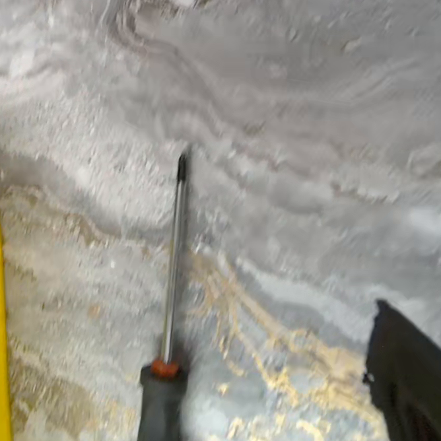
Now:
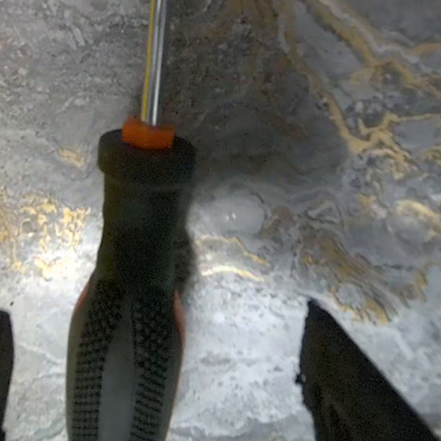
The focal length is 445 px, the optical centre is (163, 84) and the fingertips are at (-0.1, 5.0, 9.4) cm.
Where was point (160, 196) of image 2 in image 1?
[170, 405]
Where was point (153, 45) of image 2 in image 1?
[169, 317]
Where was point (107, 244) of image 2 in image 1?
[141, 435]
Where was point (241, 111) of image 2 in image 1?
[213, 358]
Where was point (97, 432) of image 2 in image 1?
out of view
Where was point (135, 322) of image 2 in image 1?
out of view
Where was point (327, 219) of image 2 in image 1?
[260, 429]
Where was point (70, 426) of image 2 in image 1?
out of view
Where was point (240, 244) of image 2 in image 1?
out of view
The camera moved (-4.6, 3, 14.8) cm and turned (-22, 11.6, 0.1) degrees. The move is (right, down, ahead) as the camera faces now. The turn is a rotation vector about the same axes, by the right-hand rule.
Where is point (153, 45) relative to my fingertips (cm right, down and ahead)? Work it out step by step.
Match in image 1: (169, 317)
Lens distortion: small, but non-square pixels can throw off triangulation
Estimated depth ≈ 11.4 cm
Right of the camera = (x - centre x) × depth / focal length = (153 - 163) × 11.4 / 445 = -0.3 cm
Down from the camera = (y - centre y) × depth / focal length = (45 - 84) × 11.4 / 445 = -1.0 cm
From the fingertips = (right, down, depth) - fingertips = (-0.3, -1.0, 11.4) - (-0.1, 5.0, 9.4) = (-0.2, -6.0, 2.0) cm
Would the fingertips close on that exact spot? no
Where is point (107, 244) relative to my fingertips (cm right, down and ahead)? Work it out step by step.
Match in image 1: (141, 435)
Lens distortion: small
With the camera's turn undone = (141, 435) rotated by (22, -11.6, -0.1) degrees = (61, 219)
Shift in x = 61 - 107 = -46 px
Pixels from centre = 61 - 163 = -102 px
Depth = (focal length × move right - pixels from centre × move ahead) / shift = (445 × (-4.6) - (-102) × 14.8) / (-46) = (-2047 - (-1509.6)) / (-46) = -537.4 / (-46) = 11.7 cm
Right of the camera ≈ -1.5 cm
Down from the camera ≈ 3.9 cm
From the fingertips = (right, down, depth) - fingertips = (-1.5, 3.9, 11.7) - (-0.1, 5.0, 9.4) = (-1.4, -1.1, 2.3) cm
Would the fingertips close on that exact spot? no
